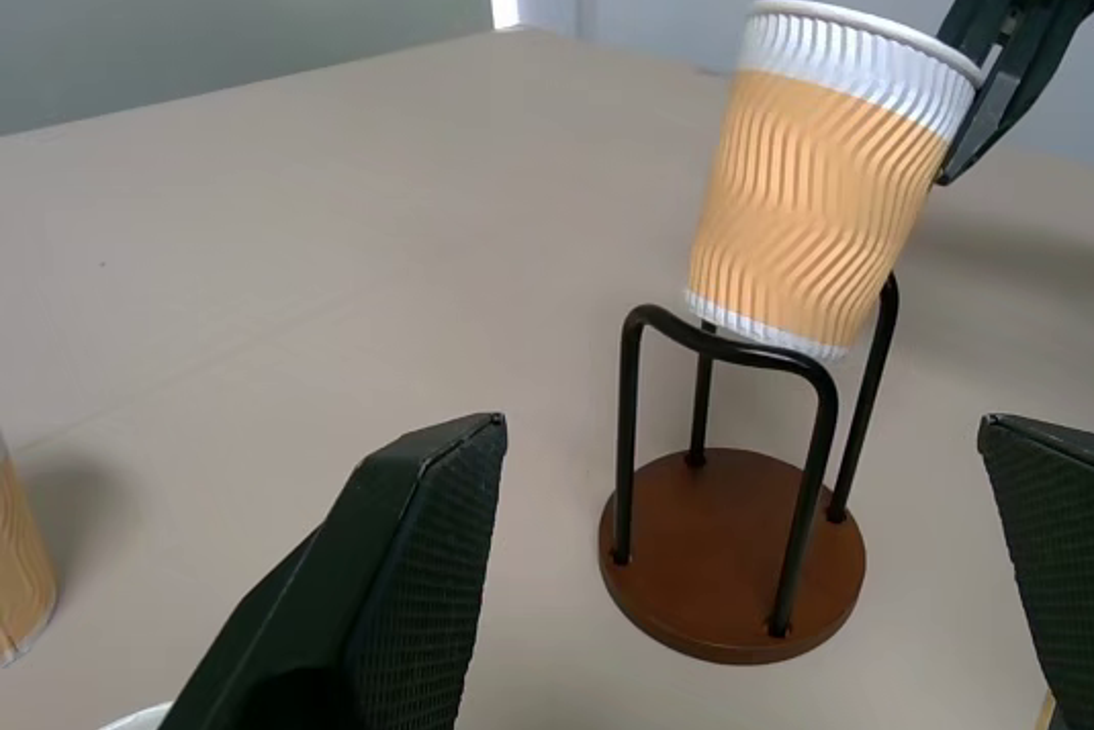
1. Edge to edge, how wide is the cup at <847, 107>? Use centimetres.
6
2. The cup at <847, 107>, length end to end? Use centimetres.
9
